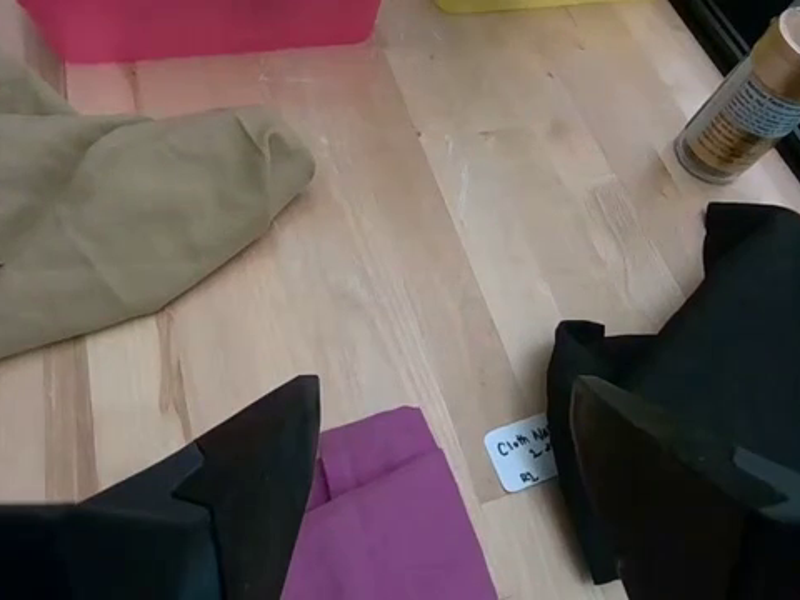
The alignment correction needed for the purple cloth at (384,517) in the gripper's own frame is 0.6 inches to the left and 4.9 inches down.
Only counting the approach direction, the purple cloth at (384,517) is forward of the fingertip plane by 4.1 inches.
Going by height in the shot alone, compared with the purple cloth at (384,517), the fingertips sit higher.
